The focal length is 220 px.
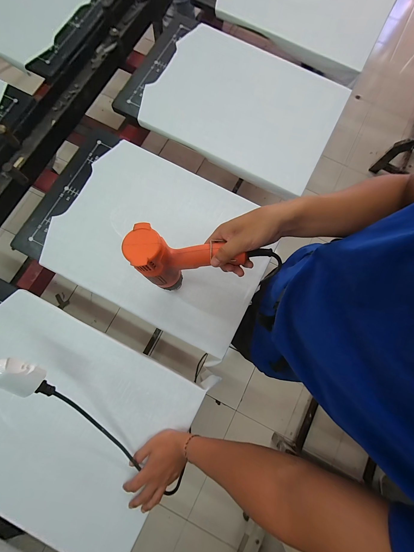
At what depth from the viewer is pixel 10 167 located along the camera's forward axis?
530 mm

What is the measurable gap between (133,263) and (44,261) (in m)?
0.364

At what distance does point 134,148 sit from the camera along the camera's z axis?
61.4 cm

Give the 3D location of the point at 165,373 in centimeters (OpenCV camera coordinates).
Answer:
(-9.6, 22.6, 48.8)

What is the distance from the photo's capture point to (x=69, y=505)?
1.355 ft

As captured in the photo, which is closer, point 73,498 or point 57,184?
point 73,498

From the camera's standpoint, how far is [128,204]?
0.572 m

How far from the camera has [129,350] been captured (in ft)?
1.646

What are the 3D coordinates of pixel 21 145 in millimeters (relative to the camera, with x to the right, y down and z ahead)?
(-510, -351, 604)

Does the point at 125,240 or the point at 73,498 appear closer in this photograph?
the point at 125,240

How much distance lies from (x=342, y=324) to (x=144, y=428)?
460 millimetres

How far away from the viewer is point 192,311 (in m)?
0.524

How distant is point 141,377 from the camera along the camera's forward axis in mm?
490

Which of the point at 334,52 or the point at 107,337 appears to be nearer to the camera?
the point at 107,337

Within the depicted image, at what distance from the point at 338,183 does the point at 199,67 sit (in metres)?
1.496

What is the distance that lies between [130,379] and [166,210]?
0.430 meters

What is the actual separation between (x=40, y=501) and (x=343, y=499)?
560mm

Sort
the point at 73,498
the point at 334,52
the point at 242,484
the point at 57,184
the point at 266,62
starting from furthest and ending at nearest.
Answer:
1. the point at 334,52
2. the point at 266,62
3. the point at 57,184
4. the point at 73,498
5. the point at 242,484

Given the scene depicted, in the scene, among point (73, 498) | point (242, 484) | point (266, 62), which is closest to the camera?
point (242, 484)

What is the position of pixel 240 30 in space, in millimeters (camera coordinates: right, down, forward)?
(118, -869, 834)

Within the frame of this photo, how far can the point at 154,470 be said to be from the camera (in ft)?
1.341

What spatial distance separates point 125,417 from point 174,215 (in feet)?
1.663

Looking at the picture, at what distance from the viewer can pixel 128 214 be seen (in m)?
0.572
